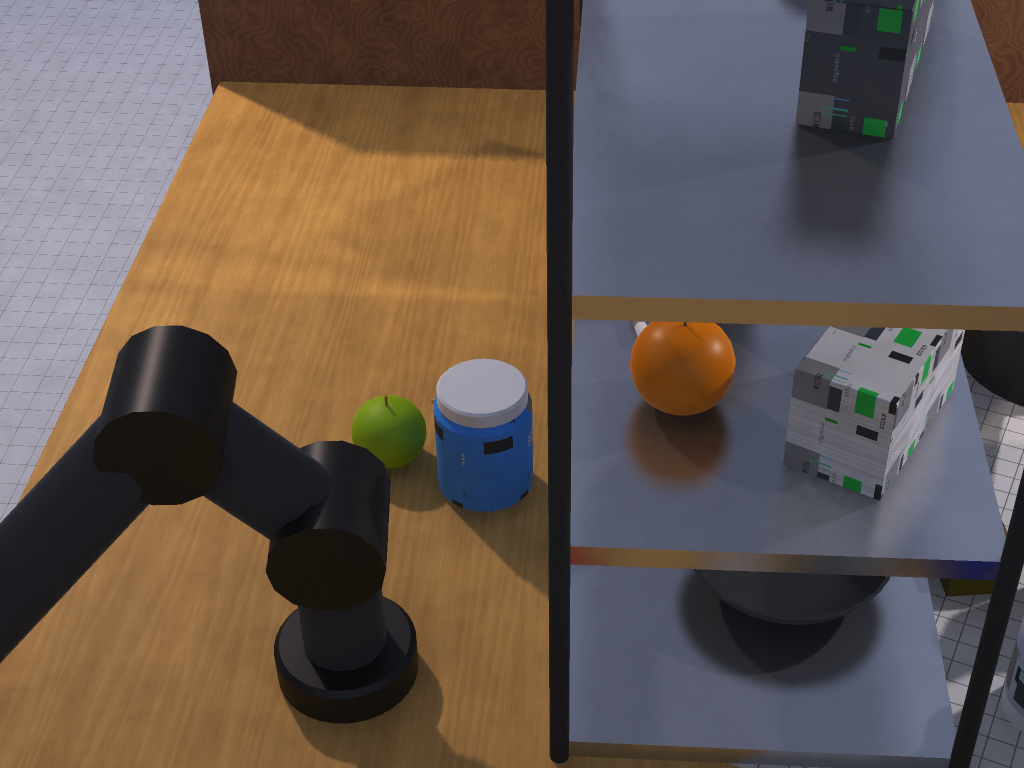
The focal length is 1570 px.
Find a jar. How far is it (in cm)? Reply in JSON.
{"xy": [484, 435], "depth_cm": 122.8}
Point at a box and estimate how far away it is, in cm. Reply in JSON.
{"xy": [868, 402], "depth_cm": 95.1}
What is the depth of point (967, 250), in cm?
87.1
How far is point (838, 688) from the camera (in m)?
1.118
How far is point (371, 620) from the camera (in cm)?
109.8
